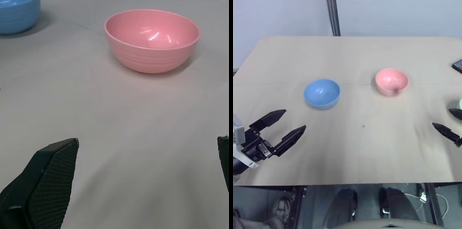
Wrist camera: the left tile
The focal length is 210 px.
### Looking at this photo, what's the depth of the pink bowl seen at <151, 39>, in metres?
approximately 0.334 metres

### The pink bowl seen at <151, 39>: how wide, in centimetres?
approximately 11.6 centimetres

